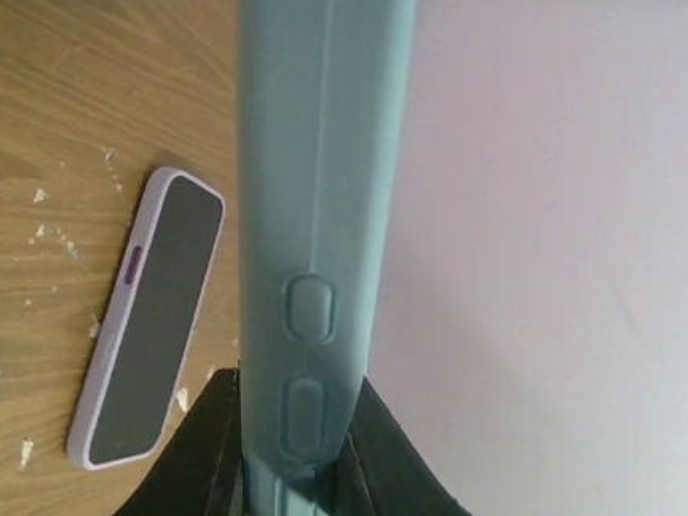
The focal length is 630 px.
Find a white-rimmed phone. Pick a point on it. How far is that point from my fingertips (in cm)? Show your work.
Where the fingertips would meet: pixel (291, 407), depth ≈ 9.5 cm
White-rimmed phone: pixel (138, 358), depth ≈ 31.4 cm
Ahead = object depth - fingertip depth = 31.4 - 9.5 = 21.9 cm
Right of the fingertips ≈ -7.5 cm
Down from the fingertips ≈ 5.4 cm
Straight-line distance = √(ahead² + right² + down²) = √(21.9² + (-7.5)² + 5.4²) = 23.8 cm
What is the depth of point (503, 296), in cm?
77.1
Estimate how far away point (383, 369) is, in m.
0.804
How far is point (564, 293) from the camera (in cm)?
74.8
